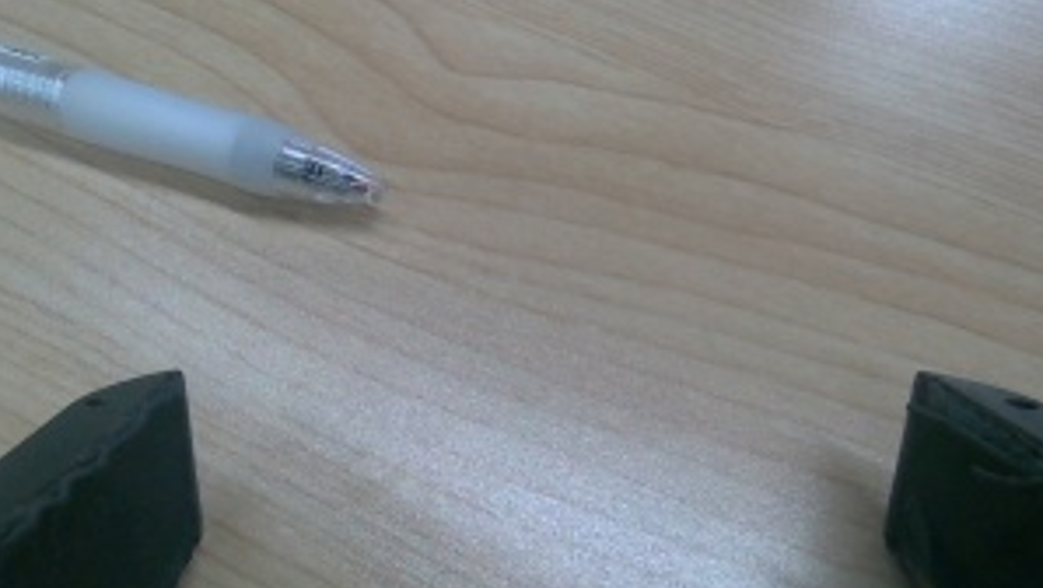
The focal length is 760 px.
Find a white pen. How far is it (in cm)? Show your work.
Location: (92, 106)
Opposite edges: (45, 126), (64, 63)
Size in pixels = sqrt((64 - 45)**2 + (126 - 63)**2) = 66 px
Actual size ~ 1.1 cm
Distance = focal length * actual size / size in pixels = 760 * 1.1 / 66 = 12.7 cm
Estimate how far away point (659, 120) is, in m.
0.132
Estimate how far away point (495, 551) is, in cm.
10.0
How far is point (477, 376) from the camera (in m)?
0.111
